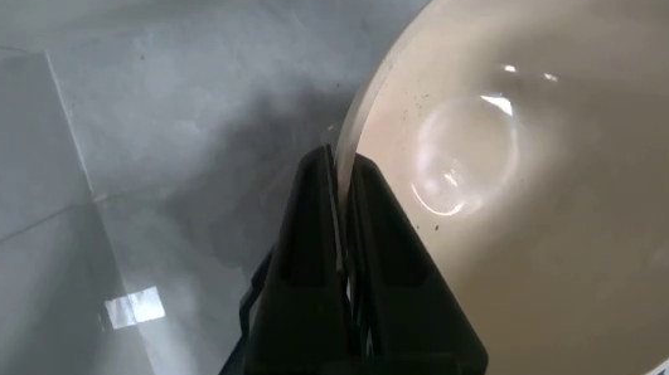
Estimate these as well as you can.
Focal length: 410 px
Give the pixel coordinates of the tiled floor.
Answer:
96,203
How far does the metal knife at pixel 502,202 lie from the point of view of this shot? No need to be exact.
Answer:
I can't find the metal knife in this picture.
